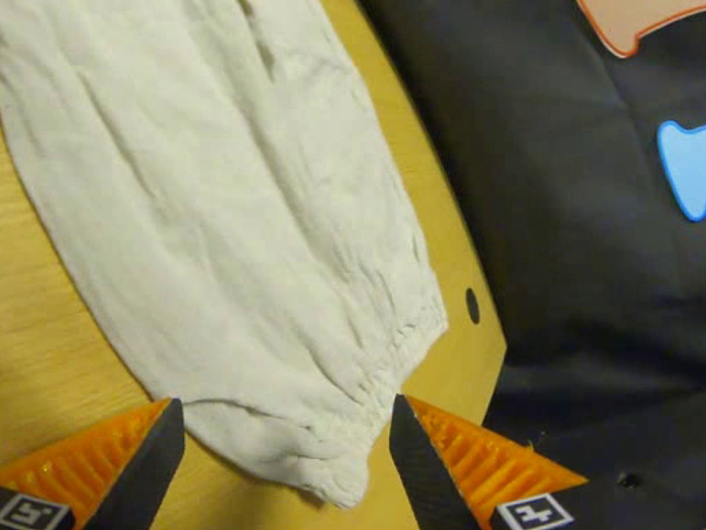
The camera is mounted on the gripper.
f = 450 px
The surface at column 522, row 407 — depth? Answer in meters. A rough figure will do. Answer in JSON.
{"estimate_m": 0.79}
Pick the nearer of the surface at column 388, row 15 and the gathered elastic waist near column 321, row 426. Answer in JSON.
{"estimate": "gathered elastic waist near column 321, row 426"}
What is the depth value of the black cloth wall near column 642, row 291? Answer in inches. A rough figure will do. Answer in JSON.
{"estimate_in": 24}
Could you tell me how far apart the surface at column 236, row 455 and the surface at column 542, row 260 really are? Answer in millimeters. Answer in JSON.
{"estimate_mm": 605}
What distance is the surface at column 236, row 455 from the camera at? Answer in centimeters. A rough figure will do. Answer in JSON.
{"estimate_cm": 18}
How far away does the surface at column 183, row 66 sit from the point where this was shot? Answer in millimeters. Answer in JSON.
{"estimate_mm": 205}
